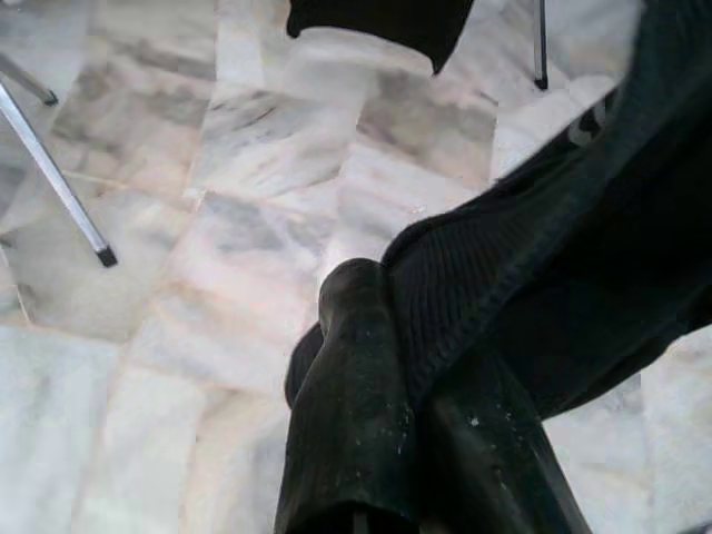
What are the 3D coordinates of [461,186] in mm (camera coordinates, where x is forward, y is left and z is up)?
(952, -213, 175)

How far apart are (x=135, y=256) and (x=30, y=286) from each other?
0.172 m

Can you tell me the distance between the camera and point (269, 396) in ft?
2.374

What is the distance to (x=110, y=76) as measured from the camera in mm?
1013

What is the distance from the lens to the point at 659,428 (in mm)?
767

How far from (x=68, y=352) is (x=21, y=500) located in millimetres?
209

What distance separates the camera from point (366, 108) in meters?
1.035

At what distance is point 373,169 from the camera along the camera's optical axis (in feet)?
3.122

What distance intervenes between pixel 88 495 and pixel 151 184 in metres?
0.548

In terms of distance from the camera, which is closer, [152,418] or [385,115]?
[152,418]

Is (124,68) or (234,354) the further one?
(124,68)

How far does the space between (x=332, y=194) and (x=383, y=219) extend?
11.7 cm

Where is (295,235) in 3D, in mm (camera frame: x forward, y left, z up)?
(861, 124, 64)

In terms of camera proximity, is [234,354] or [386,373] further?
[234,354]

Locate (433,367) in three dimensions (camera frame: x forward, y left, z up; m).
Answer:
(0.061, -0.010, -0.014)

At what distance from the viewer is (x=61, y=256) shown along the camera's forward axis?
0.795 metres

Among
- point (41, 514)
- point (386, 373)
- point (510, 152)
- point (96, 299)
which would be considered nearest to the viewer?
point (386, 373)

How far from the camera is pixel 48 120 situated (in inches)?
36.71

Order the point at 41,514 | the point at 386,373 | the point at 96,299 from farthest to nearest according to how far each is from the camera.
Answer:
the point at 96,299 > the point at 41,514 > the point at 386,373

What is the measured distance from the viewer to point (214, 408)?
0.706m

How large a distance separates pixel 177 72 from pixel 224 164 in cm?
30.3

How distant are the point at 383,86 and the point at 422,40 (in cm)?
14.1

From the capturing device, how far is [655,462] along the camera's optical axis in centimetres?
73.9
